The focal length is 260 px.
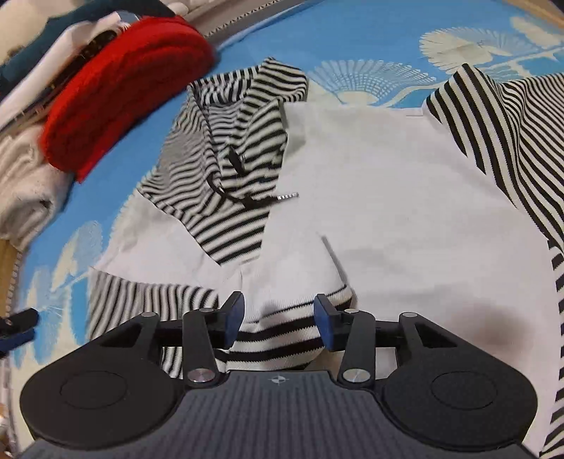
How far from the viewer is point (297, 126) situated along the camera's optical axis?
279mm

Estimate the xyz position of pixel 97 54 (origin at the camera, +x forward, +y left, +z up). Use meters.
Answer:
(0.443, 0.489, 0.493)

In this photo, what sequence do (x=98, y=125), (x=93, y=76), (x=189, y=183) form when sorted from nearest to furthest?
(x=189, y=183) < (x=93, y=76) < (x=98, y=125)

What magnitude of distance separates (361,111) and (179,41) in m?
0.524

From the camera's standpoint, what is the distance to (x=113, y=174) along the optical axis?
1.752 ft

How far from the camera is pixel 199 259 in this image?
0.908 ft

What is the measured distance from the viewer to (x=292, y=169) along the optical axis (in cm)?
27.4

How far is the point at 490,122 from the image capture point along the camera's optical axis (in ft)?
0.535

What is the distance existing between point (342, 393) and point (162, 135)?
583 millimetres

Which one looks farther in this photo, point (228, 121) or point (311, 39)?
point (311, 39)

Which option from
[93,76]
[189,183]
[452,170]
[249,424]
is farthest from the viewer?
[93,76]

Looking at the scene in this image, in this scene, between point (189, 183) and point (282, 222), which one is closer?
point (282, 222)

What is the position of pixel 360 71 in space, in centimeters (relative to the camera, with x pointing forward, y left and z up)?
(33.6, -12.3, 26.0)

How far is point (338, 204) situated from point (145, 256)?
10.22 inches

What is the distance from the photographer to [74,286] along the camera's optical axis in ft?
1.346

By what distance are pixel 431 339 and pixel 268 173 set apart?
0.790 ft

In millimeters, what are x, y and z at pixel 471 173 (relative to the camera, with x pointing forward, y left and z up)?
(185, -169, 58)

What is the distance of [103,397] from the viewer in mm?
42

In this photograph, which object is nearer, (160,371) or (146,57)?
(160,371)

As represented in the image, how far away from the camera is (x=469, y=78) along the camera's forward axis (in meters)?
0.168

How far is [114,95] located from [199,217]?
0.509 metres

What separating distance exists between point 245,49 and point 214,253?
0.581 metres

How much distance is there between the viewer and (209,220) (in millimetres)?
292
